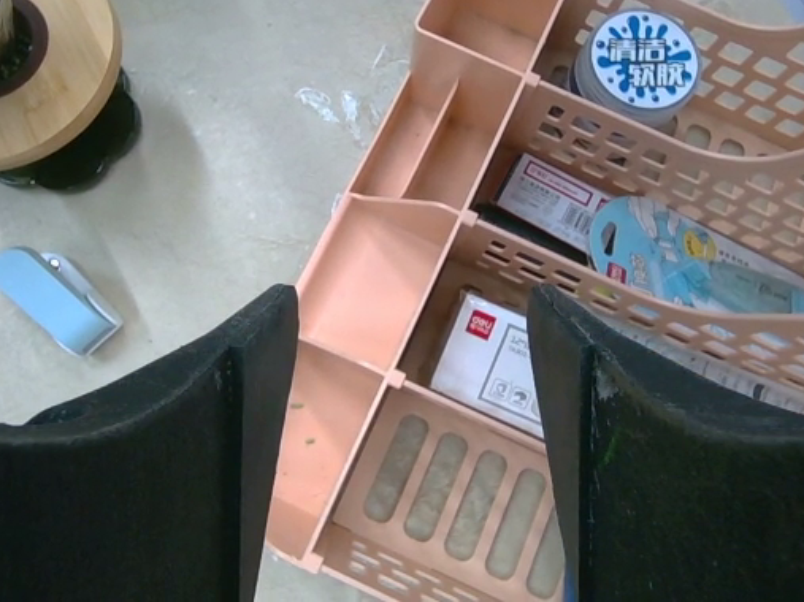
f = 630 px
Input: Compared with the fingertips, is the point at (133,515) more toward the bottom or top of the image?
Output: bottom
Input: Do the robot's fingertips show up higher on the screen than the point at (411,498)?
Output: yes
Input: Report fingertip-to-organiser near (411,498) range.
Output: 23 cm
